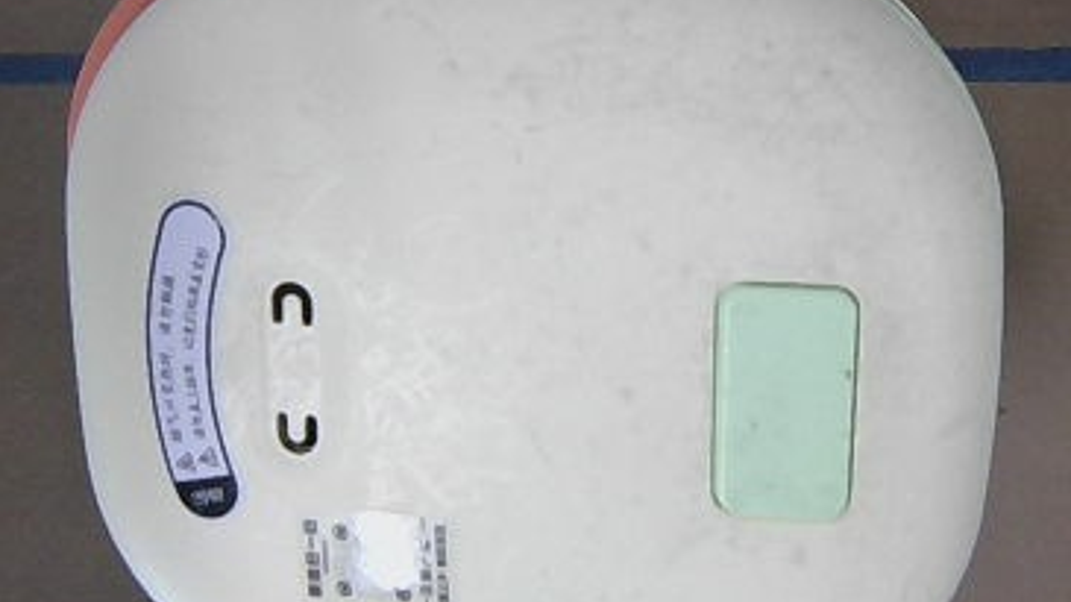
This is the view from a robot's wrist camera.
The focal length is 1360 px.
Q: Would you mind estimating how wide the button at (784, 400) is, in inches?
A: 1.0 in
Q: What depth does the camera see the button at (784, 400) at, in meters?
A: 0.247 m
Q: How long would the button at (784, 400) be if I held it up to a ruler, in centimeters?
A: 4.5 cm
